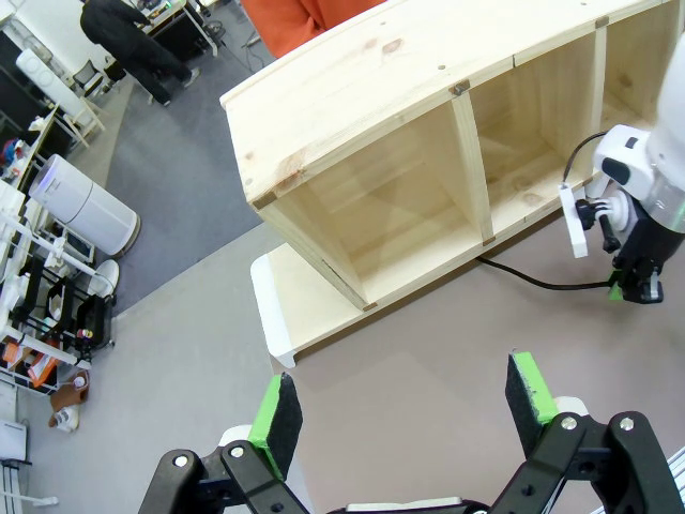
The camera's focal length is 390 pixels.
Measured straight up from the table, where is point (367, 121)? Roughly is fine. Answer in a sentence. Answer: Measured up from the table, point (367, 121) is at 338 mm.
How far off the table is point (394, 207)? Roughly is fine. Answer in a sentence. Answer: Relative to the table, the height of point (394, 207) is 70 mm.
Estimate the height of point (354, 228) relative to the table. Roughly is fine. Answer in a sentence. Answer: Measured up from the table, point (354, 228) is at 71 mm.
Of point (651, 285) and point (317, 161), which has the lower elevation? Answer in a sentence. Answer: The one that's lower is point (651, 285).
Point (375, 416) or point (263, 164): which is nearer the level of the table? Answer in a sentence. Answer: The one that's lower is point (375, 416).
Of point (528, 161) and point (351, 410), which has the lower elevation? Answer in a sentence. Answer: Of point (528, 161) and point (351, 410), point (351, 410) is lower.
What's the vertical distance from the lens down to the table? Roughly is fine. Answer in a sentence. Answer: The lens's height over the table is 541 mm.
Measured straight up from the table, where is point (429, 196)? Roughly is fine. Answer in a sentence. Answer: Point (429, 196) is 66 mm above the table.
